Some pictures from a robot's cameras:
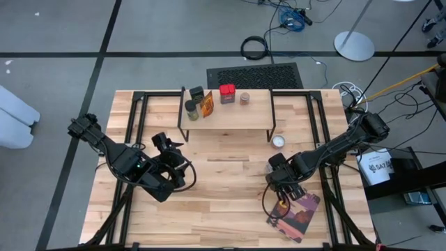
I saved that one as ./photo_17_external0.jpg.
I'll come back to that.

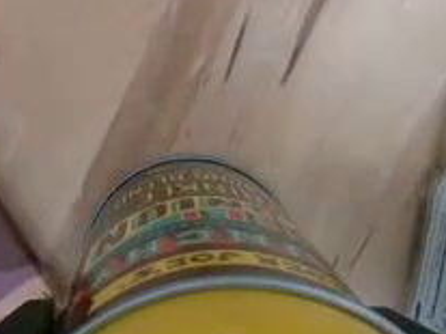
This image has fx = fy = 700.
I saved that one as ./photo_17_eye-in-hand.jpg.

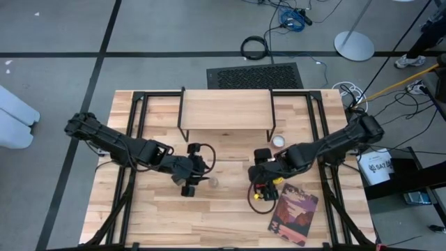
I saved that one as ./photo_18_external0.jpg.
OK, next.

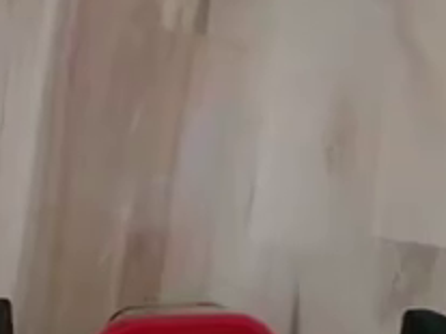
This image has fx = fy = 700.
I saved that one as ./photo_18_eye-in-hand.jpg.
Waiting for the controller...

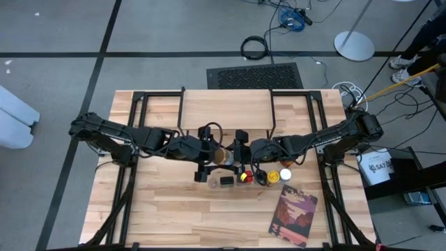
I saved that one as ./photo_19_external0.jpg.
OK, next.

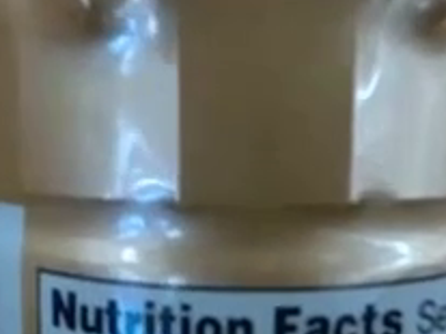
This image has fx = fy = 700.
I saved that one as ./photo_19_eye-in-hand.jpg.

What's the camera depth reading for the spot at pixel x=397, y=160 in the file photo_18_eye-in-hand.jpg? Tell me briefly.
Depth: 27.0 cm.

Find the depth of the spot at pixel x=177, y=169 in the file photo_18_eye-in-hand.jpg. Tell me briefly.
About 25.9 cm from the camera.

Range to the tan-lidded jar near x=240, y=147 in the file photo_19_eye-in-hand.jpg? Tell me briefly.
Around 5.2 cm.

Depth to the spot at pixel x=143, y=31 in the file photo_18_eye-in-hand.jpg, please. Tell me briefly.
Close to 26.5 cm.

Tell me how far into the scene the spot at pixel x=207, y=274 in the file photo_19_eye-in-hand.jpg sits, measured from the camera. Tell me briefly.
Depth: 5.3 cm.

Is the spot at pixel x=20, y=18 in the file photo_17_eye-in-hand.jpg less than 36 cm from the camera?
yes

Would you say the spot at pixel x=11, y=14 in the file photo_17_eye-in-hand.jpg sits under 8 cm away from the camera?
no

